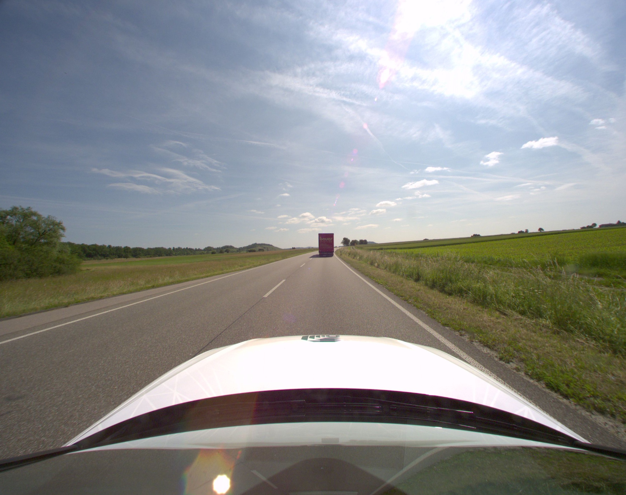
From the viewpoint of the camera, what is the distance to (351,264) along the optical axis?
69.2 ft

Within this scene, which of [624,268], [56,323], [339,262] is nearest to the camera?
[56,323]

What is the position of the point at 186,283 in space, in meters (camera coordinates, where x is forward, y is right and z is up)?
(11.34, -6.34, -1.80)

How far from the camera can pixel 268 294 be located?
7.68 meters

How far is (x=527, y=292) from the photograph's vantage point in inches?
212

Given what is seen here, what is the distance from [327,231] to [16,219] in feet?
203

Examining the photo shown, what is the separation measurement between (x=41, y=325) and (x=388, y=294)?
863cm

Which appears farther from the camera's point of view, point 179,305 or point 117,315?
point 179,305

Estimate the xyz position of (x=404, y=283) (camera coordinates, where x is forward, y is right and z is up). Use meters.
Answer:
(9.77, 3.65, -1.52)

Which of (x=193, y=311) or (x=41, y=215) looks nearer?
(x=193, y=311)

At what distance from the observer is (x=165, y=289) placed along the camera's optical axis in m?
9.85

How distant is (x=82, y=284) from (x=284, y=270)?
14.2 meters

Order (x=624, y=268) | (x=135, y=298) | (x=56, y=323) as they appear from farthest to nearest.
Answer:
(x=624, y=268)
(x=135, y=298)
(x=56, y=323)

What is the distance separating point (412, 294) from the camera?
750 centimetres

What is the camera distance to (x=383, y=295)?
7.35m

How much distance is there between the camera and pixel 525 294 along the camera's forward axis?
539 cm

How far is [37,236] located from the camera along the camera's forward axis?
46.5 m

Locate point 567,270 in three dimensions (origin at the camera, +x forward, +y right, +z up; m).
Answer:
(10.73, 11.47, -1.09)

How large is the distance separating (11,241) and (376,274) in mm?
71017

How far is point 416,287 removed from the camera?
8620 millimetres

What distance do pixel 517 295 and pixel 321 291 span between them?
531cm

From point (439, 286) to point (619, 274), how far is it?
7.02m

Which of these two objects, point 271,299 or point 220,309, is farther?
point 271,299
